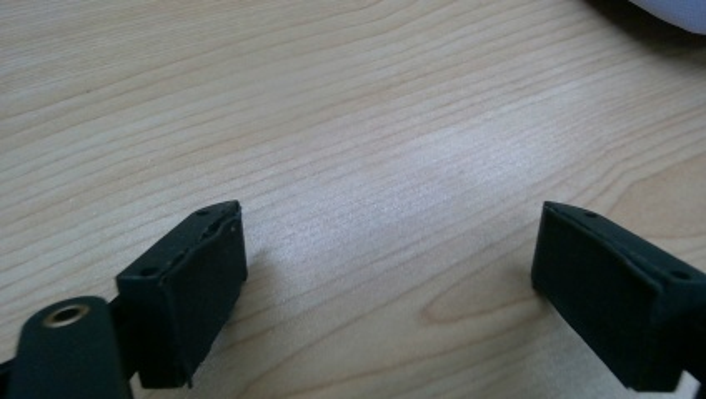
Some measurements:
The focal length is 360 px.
The distance from the camera to the surface at (205, 306) is 3 inches.
The range from the camera to the surface at (438, 293) is 4 inches.
The surface at (348, 330) is at a depth of 4 inches.
The depth at the surface at (49, 188) is 5 inches.
In this image, the depth of the surface at (487, 206) is roughly 4 inches.
Seen from the camera, the surface at (318, 270) lies at a depth of 4 inches.
The depth at the surface at (308, 70) is 5 inches.
Taking depth into account, the surface at (487, 206) and the surface at (205, 306) are 3 inches apart.
